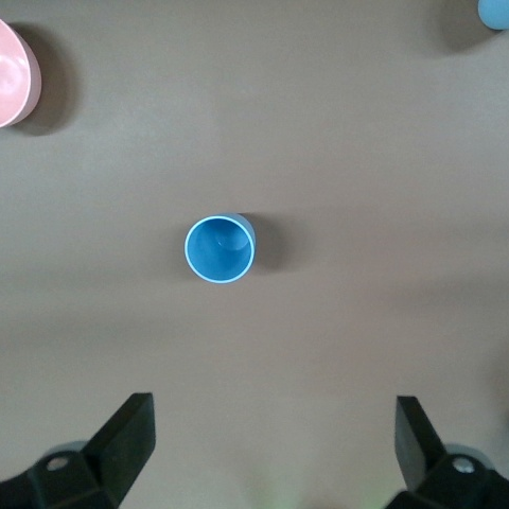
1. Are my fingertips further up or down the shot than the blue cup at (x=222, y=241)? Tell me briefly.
The fingertips are further down in the shot.
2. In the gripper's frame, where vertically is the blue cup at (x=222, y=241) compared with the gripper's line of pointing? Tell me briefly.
Target offset 3.3 cm up.
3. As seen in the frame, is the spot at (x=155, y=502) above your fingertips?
No.
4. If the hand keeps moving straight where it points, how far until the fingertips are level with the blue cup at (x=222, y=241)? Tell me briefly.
Approx. 41.3 cm.
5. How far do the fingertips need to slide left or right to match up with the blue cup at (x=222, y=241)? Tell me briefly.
Probably 10.1 cm left.
